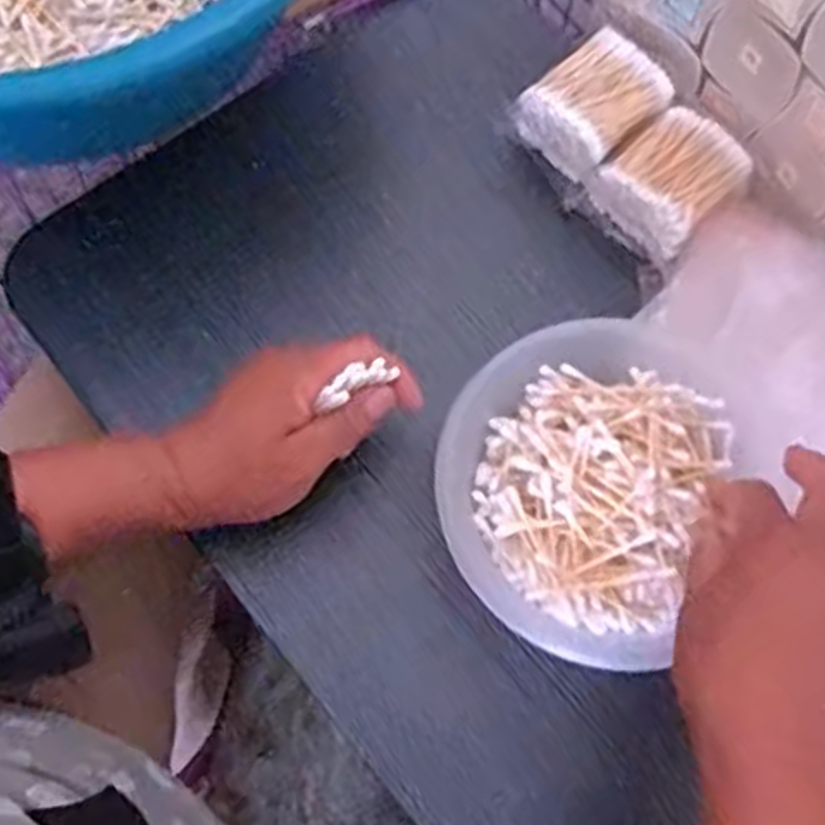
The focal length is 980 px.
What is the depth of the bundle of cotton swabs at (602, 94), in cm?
57.7
